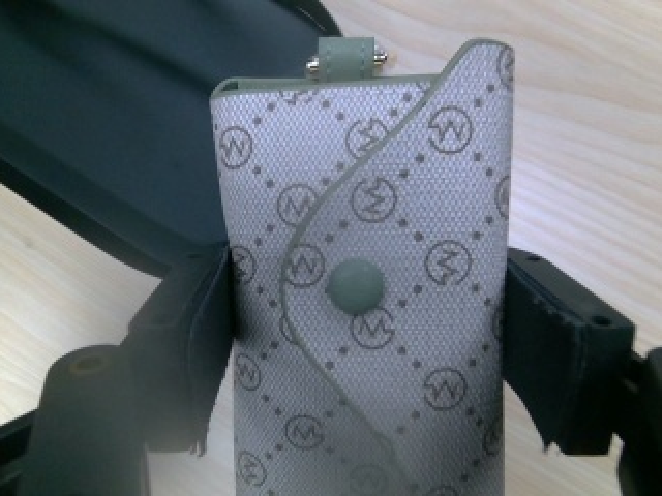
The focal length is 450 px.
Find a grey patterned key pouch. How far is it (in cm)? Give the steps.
Position in the image: (365, 158)
Endpoints: (234, 267), (503, 267)
Span in pixels = 503 − 234 = 269 px
Real span ≈ 5.2 cm
Depth = focal length × real span / span in pixels = 450 × 5.2 / 269 = 8.7 cm
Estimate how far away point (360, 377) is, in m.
0.085
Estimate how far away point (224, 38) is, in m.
0.226
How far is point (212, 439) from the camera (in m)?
0.232
